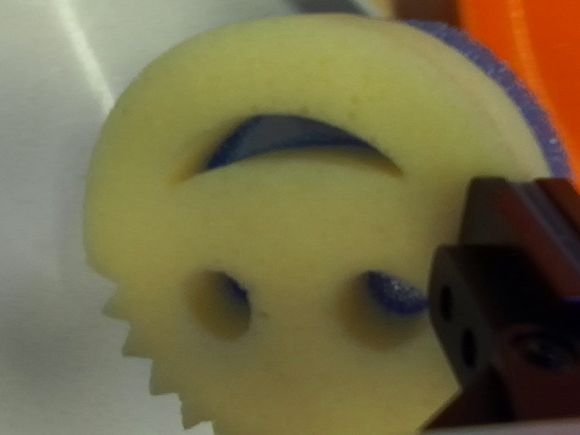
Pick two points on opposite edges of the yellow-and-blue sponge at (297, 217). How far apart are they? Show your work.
Actual span ≈ 9.1 cm
Edge pixels: (204, 422), (388, 21)
Span in pixels = √((388 - 204)² + (422 - 21)²) = 441 px
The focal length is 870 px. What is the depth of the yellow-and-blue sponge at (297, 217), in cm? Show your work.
Depth = focal length · actual span / span in pixels = 870 · 9.1 / 441 = 18.0 cm
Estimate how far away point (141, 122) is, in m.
0.167
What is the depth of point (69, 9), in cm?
24.5
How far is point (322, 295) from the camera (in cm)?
16.9
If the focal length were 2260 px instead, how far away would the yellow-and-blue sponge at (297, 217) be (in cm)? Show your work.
Depth = focal length · actual span / span in pixels = 2260 · 9.1 / 441 = 46.6 cm
